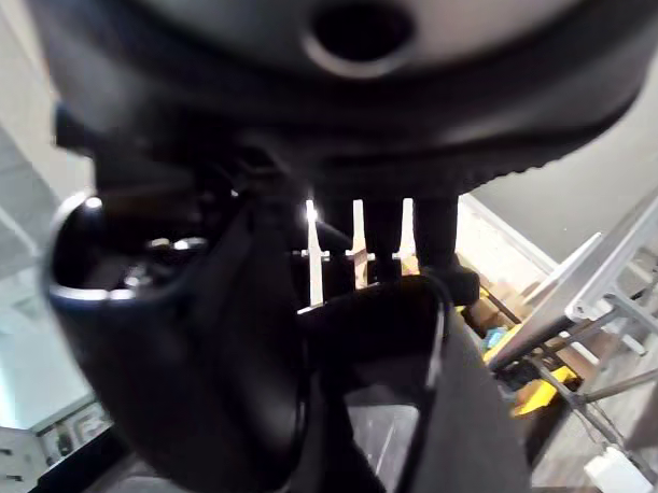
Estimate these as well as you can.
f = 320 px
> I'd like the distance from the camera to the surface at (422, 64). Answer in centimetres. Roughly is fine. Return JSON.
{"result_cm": 5}
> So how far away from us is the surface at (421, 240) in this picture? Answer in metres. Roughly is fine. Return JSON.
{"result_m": 0.11}
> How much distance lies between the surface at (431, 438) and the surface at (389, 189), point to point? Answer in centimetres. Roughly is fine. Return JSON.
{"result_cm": 5}
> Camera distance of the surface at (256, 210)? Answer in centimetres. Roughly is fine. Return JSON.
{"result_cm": 6}
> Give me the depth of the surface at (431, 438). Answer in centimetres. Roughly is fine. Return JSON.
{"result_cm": 6}
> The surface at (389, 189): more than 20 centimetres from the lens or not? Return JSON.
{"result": false}
